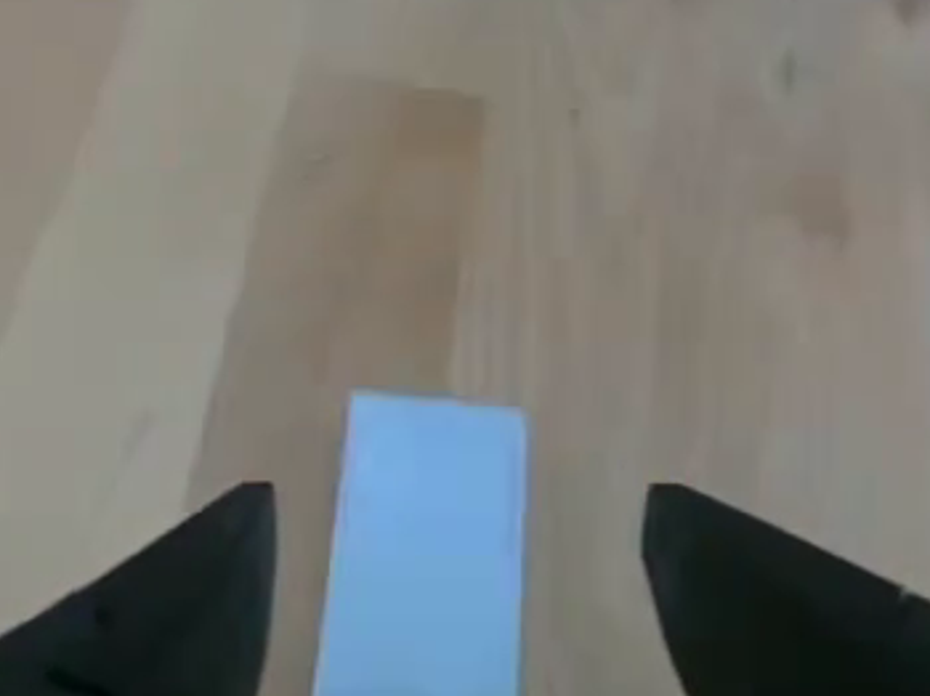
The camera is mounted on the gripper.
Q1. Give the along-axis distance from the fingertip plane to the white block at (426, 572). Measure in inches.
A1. 1.2 in

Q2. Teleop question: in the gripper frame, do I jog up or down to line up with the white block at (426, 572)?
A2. down

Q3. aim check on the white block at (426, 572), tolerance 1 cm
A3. no

